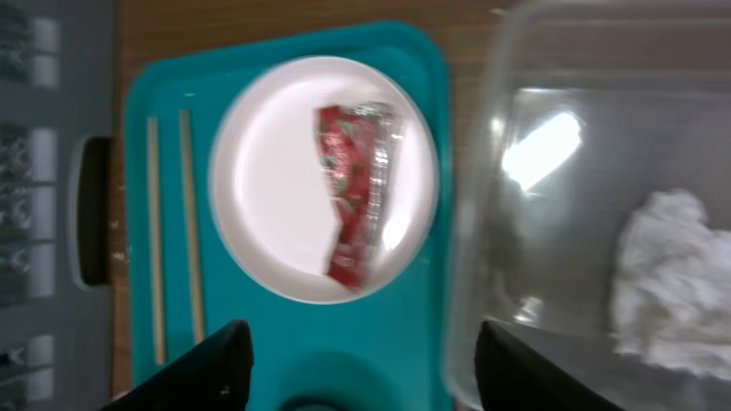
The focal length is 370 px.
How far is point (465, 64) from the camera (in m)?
0.26
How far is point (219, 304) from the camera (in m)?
0.33
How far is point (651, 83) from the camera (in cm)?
22.0
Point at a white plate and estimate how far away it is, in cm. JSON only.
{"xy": [278, 224], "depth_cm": 30.6}
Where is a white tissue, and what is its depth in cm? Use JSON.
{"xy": [671, 300], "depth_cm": 20.2}
